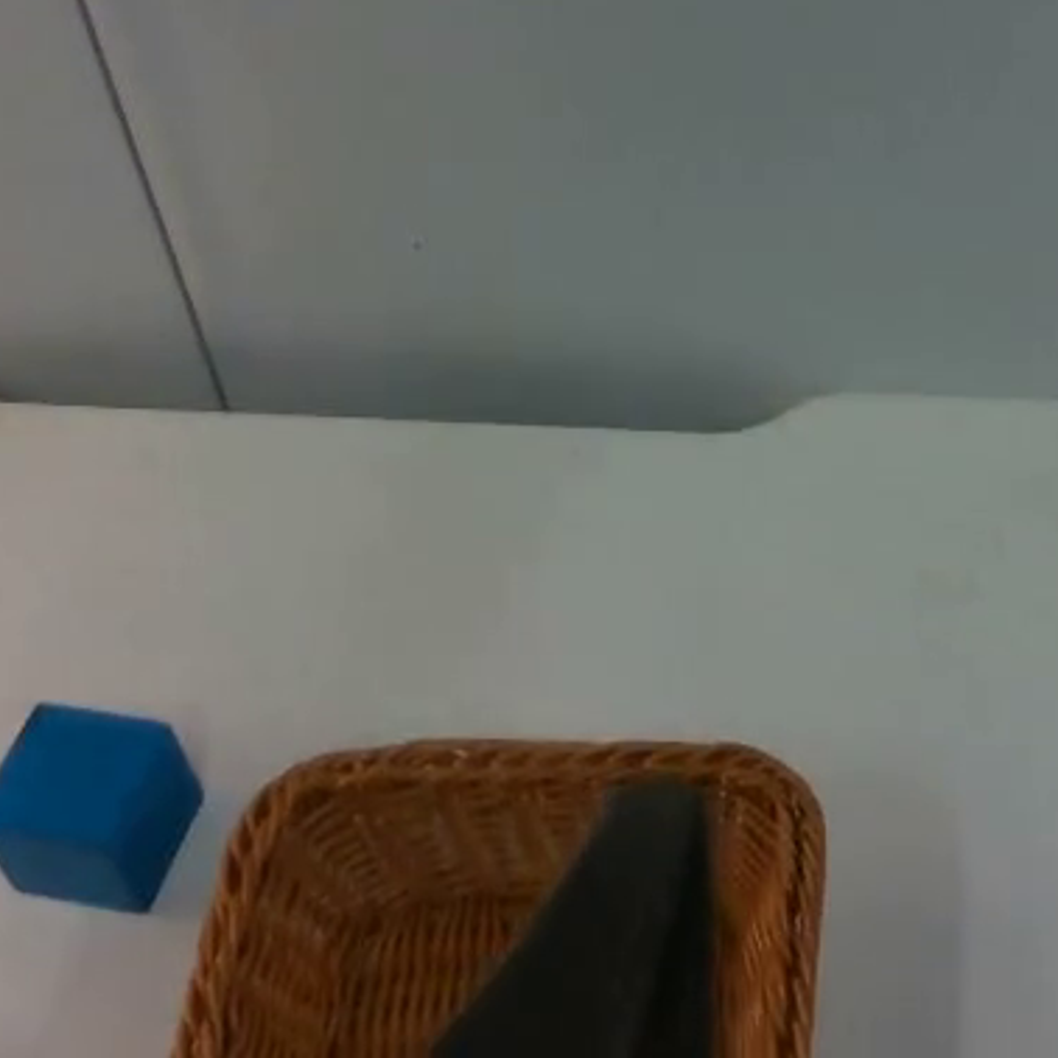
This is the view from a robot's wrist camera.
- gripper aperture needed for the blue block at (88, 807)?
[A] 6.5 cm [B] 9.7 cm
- [A] 6.5 cm
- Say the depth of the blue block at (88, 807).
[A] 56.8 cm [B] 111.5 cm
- [A] 56.8 cm
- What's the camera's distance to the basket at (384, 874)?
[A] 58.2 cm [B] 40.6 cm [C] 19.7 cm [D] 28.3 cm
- [A] 58.2 cm
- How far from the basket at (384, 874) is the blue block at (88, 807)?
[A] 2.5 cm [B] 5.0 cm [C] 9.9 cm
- [C] 9.9 cm
